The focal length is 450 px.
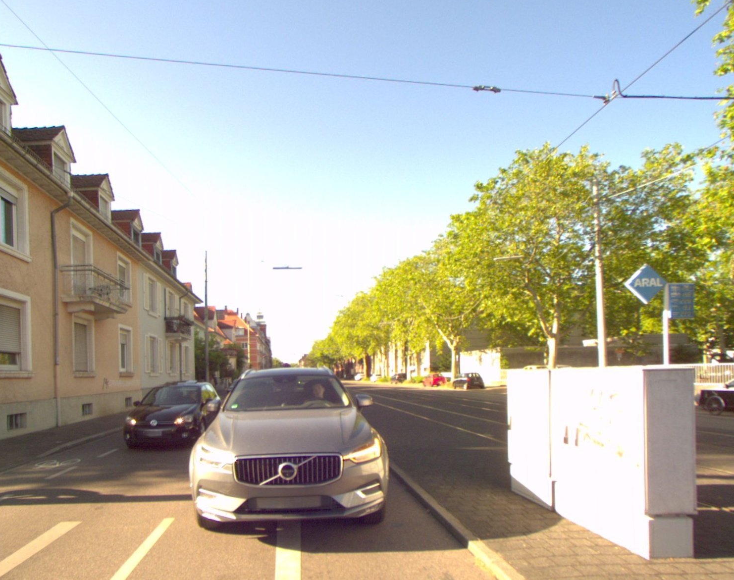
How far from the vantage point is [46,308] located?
39.8 feet

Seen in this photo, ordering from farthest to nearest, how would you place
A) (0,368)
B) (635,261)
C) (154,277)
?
(635,261) → (154,277) → (0,368)

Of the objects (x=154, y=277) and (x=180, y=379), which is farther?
(x=180, y=379)

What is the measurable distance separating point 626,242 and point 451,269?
9.33 m

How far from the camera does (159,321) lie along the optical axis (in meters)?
23.8

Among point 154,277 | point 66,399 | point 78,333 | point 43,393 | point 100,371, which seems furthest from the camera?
point 154,277

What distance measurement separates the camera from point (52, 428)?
11.6m

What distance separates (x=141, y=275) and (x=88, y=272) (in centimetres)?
833

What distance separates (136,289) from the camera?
20296 millimetres

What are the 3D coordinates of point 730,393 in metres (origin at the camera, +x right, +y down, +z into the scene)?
(11.13, 3.46, 16.18)

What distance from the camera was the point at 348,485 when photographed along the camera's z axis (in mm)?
3584

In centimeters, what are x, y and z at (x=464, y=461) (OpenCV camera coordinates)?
(161, 293, 770)

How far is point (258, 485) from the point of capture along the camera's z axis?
135 inches

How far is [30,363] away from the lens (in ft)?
36.1

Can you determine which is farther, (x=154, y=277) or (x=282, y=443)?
(x=154, y=277)

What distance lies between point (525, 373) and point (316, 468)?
3894 cm

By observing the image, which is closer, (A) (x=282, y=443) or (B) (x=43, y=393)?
(A) (x=282, y=443)

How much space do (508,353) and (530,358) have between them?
6.99 ft

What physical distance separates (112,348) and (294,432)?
51.8 feet

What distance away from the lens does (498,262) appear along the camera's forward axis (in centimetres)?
3094

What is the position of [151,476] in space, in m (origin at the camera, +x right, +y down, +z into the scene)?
(-3.71, 3.14, 6.80)

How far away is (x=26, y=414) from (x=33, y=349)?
1.87 meters

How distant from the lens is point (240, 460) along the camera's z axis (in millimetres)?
3592
